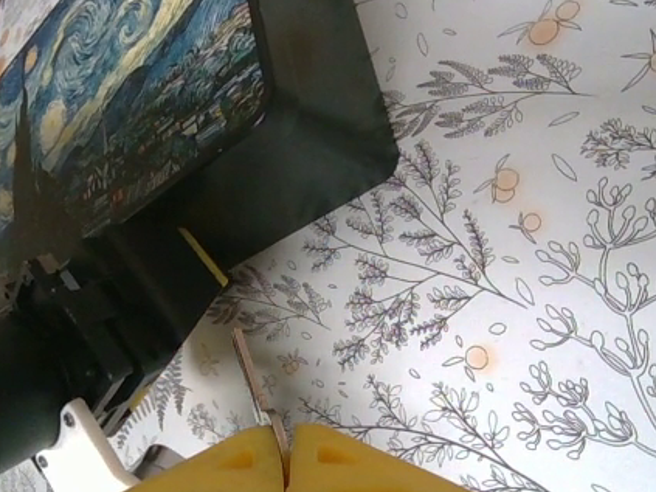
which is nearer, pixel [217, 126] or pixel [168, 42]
Pixel [217, 126] is in front.
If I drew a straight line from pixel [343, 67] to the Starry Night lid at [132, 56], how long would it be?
~9.9 cm
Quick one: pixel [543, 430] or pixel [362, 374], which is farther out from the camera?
That's pixel [362, 374].
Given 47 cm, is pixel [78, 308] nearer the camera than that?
yes
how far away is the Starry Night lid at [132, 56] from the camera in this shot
It's roughly 27.1 cm from the lens.
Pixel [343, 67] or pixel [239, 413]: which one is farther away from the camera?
Pixel [239, 413], by depth.
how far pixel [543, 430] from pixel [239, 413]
They're about 15.4 cm apart.
